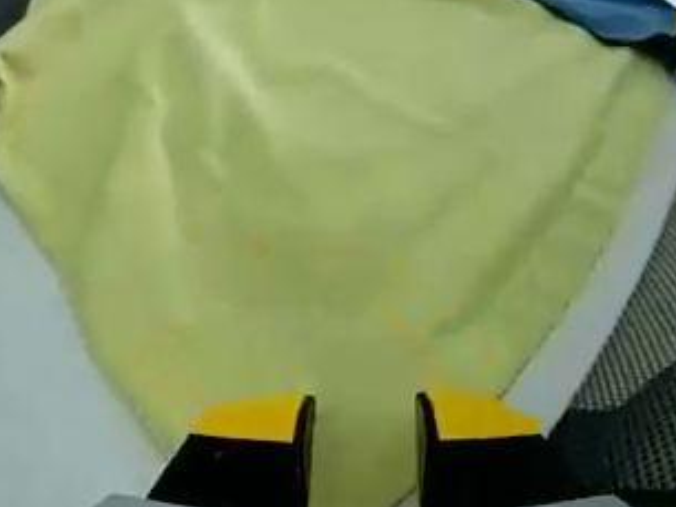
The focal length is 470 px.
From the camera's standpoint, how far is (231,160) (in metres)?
0.168

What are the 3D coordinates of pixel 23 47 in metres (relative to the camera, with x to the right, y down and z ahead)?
(-0.157, -0.094, 0.176)

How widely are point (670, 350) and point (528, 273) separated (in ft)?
0.210

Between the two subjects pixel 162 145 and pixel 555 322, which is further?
pixel 162 145

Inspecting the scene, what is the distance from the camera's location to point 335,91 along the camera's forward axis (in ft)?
0.601

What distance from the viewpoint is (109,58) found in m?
0.188

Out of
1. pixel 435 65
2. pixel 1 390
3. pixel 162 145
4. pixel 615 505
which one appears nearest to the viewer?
pixel 615 505

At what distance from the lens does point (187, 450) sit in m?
0.086

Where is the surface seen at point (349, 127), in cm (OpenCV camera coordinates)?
(0.4, -4.8, 17.6)

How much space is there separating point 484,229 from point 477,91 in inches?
2.62

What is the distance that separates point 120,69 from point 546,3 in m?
0.226

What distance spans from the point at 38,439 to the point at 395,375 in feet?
0.399

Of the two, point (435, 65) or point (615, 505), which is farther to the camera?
point (435, 65)

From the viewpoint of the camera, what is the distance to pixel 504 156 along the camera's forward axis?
173mm

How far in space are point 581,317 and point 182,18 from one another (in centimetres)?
21.8

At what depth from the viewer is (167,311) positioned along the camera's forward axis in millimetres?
144

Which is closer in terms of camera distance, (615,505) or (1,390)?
(615,505)

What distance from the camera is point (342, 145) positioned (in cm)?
17.3

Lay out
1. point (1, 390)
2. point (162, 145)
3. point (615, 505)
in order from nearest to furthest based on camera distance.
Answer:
1. point (615, 505)
2. point (1, 390)
3. point (162, 145)

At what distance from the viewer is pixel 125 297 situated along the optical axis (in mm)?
145

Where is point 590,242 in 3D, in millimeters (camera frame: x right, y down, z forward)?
(95, -2, 159)

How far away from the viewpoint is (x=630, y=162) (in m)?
0.175

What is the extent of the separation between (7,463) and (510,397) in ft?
0.562
